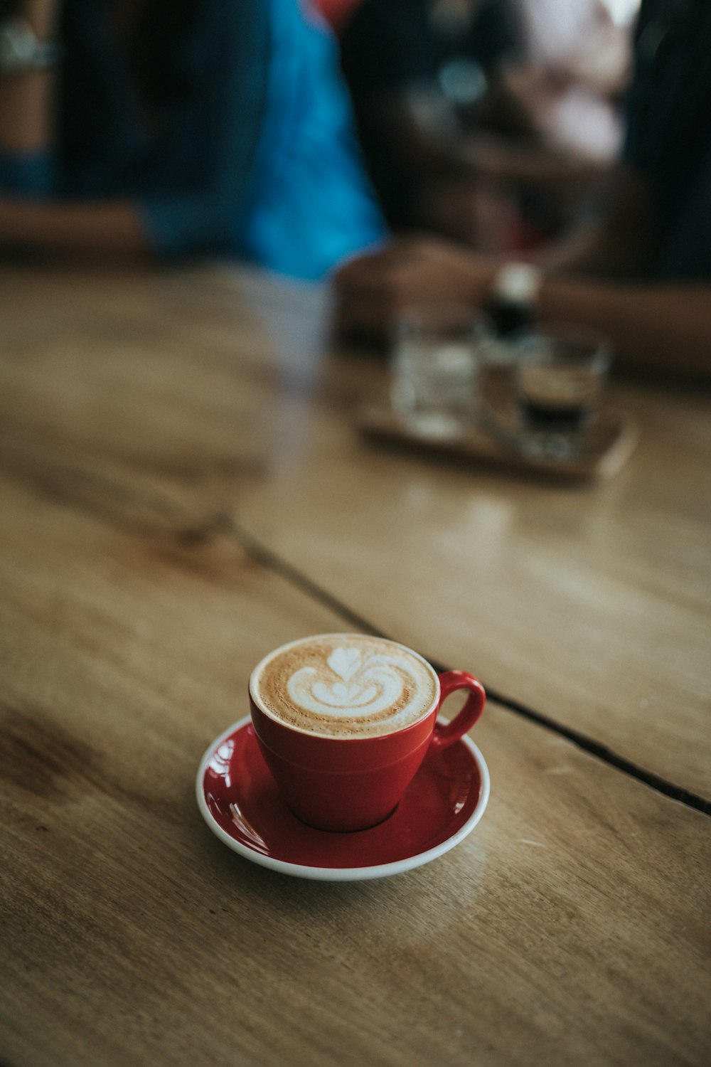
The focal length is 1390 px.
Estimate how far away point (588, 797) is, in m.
0.725
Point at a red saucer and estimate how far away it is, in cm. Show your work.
Location: (322, 851)
Opposite edges: (198, 806), (480, 816)
Size in the image = √((480 − 198)² + (816 − 806)²) = 282 px
Actual size ≈ 13.9 cm
Distance = focal length × actual size ÷ size in the image = 1390 × 13.9 ÷ 282 = 68.5 cm
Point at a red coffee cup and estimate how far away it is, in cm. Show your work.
Location: (358, 760)
Opposite edges: (275, 779), (484, 693)
Size in the image = √((484 − 275)² + (779 − 693)²) = 226 px
Actual size ≈ 10.9 cm
Distance = focal length × actual size ÷ size in the image = 1390 × 10.9 ÷ 226 = 67.0 cm
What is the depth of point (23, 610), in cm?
87.3
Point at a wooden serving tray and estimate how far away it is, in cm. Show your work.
Location: (512, 442)
Opposite edges: (358, 427), (631, 452)
Size in the image = √((631 − 358)² + (452 − 427)²) = 274 px
Actual size ≈ 21.9 cm
Distance = focal length × actual size ÷ size in the image = 1390 × 21.9 ÷ 274 = 111.1 cm
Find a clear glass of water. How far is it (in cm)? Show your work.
Location: (437, 369)
Opposite edges: (431, 437), (444, 306)
Size in the image = √((444 − 431)² + (437 − 306)²) = 132 px
Actual size ≈ 11.2 cm
Distance = focal length × actual size ÷ size in the image = 1390 × 11.2 ÷ 132 = 117.9 cm
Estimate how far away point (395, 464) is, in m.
1.101
